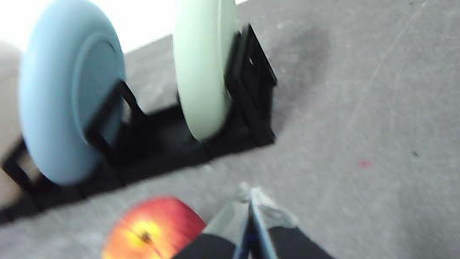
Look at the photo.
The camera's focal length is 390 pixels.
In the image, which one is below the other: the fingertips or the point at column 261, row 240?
The point at column 261, row 240.
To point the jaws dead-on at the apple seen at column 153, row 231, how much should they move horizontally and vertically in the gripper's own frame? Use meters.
Left 0.064 metres / down 0.086 metres.
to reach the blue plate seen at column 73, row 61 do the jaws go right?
Nope.
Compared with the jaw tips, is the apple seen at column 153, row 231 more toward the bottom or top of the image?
Bottom.
